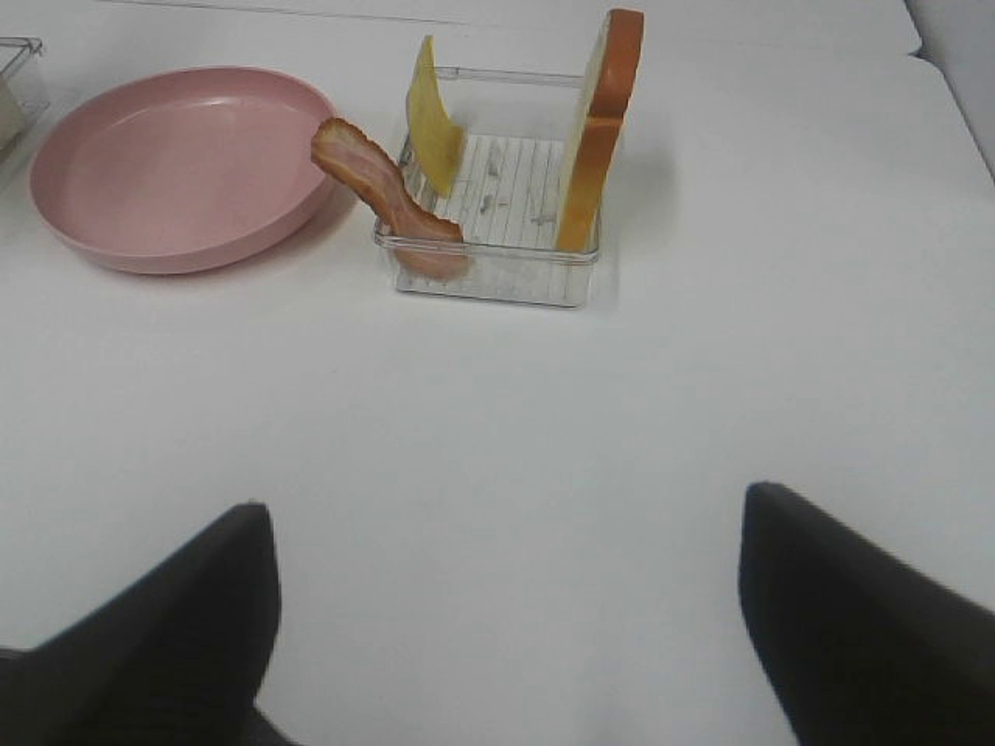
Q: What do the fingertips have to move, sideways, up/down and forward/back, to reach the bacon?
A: left by 0.080m, up by 0.017m and forward by 0.357m
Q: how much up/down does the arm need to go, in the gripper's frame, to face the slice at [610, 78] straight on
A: up by 0.056m
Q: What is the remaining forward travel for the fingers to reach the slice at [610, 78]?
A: 0.347m
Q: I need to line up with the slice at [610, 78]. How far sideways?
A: right by 0.069m
